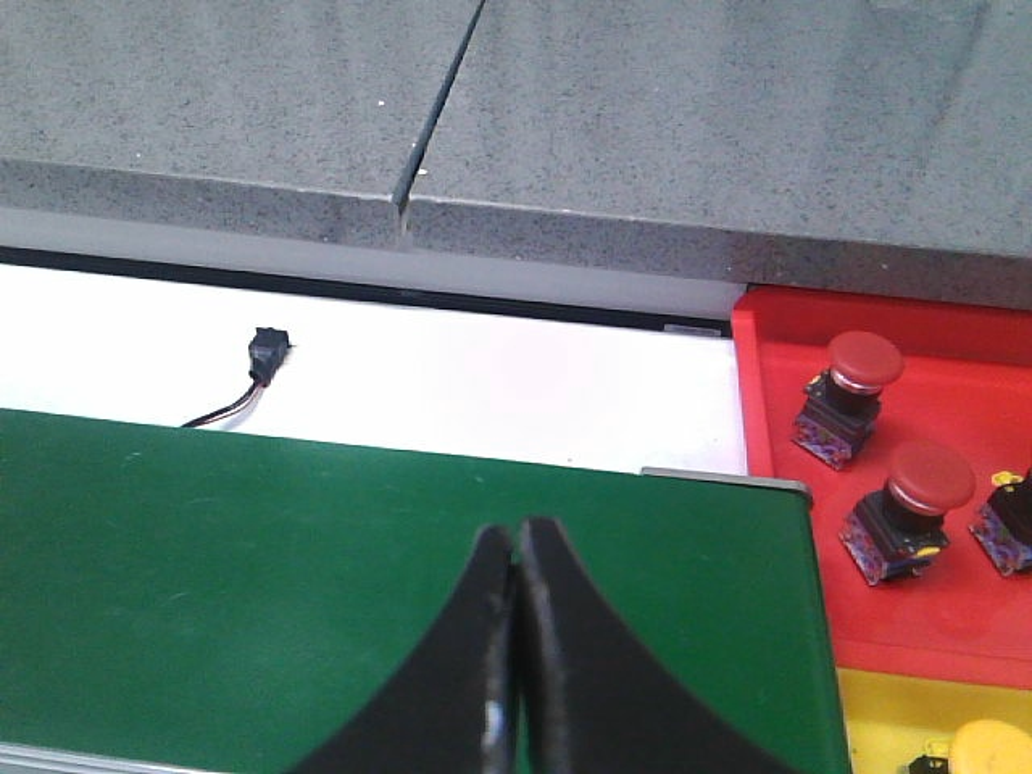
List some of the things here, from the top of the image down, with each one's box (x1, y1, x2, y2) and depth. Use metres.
red plastic tray: [732, 287, 1032, 689], 0.494 m
black cable connector: [182, 327, 292, 427], 0.490 m
red push button: [829, 331, 903, 393], 0.404 m
green board: [0, 411, 848, 774], 0.317 m
red push button: [888, 440, 976, 516], 0.355 m
yellow plastic tray: [838, 669, 1032, 774], 0.349 m

